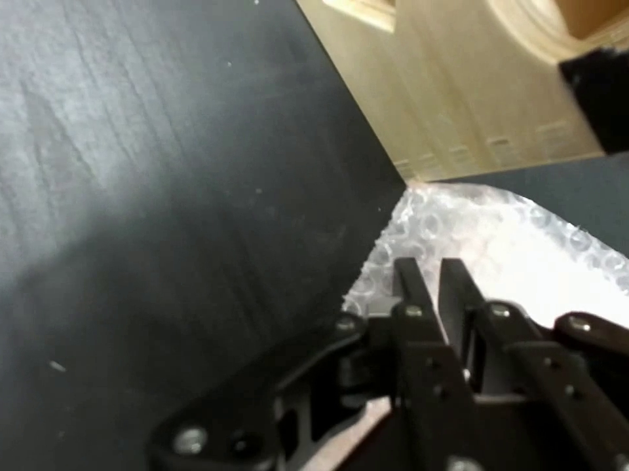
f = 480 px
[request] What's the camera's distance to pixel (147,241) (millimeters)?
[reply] About 166 millimeters from the camera.
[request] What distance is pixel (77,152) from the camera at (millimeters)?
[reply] About 159 millimeters.
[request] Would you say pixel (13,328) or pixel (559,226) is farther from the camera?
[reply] Farther: pixel (559,226)
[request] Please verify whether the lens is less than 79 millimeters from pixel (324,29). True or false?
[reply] false
